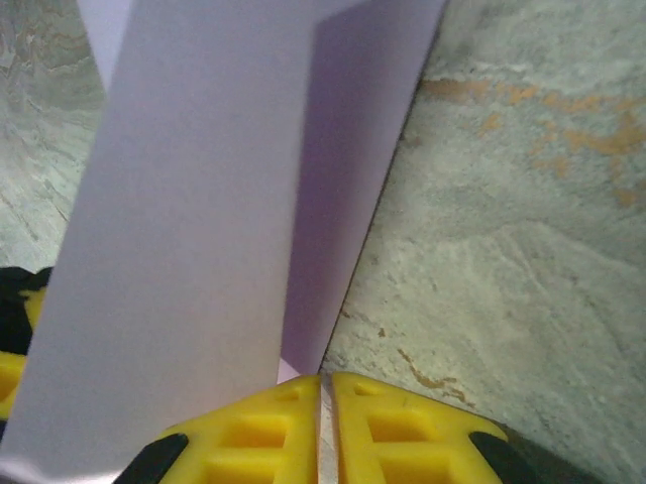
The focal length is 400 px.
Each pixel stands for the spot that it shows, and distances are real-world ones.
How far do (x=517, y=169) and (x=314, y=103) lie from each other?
0.123 feet

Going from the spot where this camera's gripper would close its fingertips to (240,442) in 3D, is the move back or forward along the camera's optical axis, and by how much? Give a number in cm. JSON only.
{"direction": "back", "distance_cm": 2.3}

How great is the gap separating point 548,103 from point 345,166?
34mm

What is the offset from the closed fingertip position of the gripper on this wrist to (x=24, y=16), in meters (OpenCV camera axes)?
(-0.125, -0.129, 0.069)

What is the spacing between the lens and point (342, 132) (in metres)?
0.071

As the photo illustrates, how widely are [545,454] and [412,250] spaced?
3.9 centimetres

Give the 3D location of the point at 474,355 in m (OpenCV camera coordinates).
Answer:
(0.025, 0.019, 0.066)

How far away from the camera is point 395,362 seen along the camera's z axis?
0.259ft

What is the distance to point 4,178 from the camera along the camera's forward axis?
291 mm

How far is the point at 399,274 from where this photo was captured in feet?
0.236

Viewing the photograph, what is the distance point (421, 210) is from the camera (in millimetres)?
65

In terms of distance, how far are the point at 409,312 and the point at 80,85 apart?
5.79 inches

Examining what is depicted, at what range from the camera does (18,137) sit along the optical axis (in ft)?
0.748

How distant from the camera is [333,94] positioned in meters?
0.069

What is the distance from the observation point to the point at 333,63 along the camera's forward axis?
6.8cm

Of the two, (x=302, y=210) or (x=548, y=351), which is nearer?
(x=548, y=351)

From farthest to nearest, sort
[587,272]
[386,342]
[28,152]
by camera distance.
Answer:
[28,152]
[386,342]
[587,272]

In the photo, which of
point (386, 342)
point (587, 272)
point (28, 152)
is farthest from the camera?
point (28, 152)

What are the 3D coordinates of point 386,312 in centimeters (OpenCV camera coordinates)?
(1.2, 1.4, 7.7)

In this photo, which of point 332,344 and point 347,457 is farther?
point 332,344

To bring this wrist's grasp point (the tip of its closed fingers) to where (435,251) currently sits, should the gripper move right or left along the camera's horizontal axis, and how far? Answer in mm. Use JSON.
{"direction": "right", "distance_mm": 17}

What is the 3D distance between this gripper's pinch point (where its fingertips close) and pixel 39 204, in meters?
0.236

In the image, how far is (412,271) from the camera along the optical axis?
70 mm

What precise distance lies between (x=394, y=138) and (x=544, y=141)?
0.022 m

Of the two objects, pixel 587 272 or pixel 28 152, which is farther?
pixel 28 152

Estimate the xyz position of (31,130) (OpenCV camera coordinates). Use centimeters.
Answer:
(-15.3, -5.9, 20.5)

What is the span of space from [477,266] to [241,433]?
51 mm
